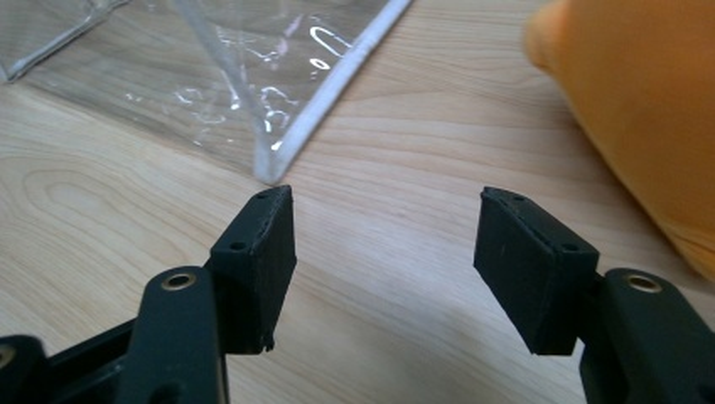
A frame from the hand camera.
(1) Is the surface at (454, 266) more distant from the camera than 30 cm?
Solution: no
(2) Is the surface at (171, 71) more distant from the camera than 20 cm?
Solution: yes
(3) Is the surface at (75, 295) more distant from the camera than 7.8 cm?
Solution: yes
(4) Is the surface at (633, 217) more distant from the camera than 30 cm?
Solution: no
